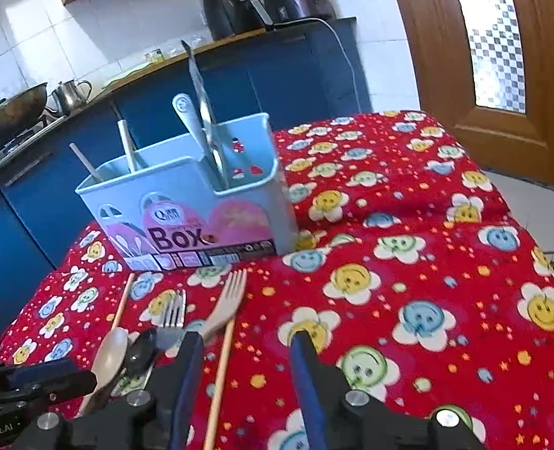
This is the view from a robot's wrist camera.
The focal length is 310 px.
Q1. Range to point (449, 129)?
A1. Around 131.0 cm

Q2. Range to point (26, 223)?
A2. Around 61.1 cm

Q3. Range to point (414, 446)?
A3. Around 5.9 cm

